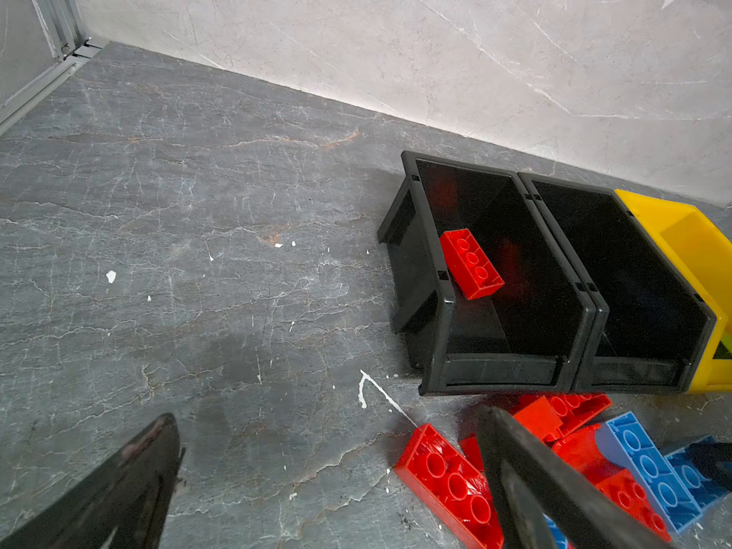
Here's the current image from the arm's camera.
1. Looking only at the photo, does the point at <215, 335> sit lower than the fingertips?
no
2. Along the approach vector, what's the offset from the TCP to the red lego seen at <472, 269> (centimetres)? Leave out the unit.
18.4
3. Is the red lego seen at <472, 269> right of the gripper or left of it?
right
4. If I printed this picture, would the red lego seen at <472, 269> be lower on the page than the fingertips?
no
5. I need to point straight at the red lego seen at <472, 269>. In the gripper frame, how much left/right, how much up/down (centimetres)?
right 13.0, down 4.4
